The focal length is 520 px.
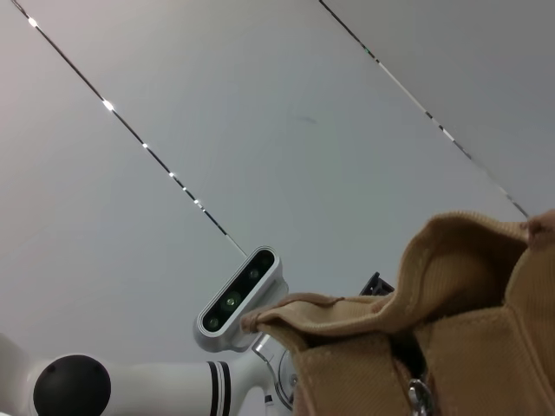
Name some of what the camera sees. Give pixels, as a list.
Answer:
- bag [460,286]

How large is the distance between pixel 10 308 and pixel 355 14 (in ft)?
2.526

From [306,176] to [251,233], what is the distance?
14.1cm

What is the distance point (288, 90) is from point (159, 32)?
249mm

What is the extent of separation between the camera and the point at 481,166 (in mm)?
964

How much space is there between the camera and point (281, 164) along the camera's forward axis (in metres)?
0.922

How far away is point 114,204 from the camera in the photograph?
2.853ft

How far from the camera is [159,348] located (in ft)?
2.731

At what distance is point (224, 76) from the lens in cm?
93.7

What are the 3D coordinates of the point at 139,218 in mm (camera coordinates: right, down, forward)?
(-239, 16, 870)

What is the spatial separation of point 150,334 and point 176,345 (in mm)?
45

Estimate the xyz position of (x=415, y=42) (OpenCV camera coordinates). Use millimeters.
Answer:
(234, -295, 935)

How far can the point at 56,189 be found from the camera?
2.827ft

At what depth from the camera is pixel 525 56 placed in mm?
849

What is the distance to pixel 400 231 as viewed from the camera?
0.927 meters
